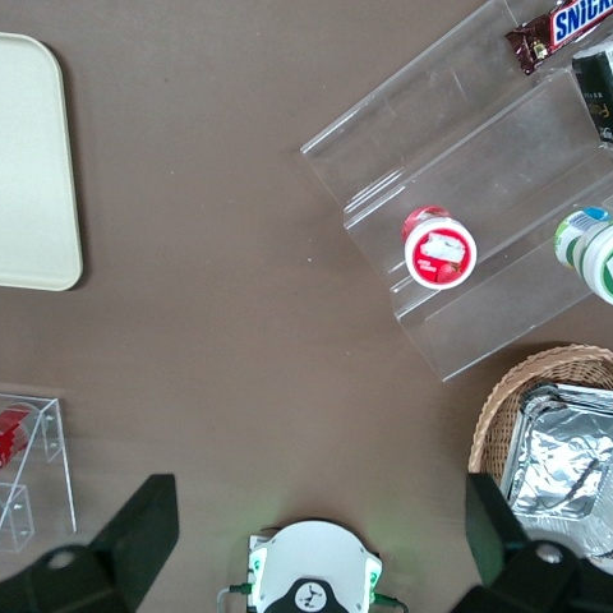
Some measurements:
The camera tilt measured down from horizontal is 68 degrees.
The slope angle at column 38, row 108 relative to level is 0 degrees.
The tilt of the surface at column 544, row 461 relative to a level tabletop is 14 degrees.
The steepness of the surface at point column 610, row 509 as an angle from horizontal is 43 degrees.
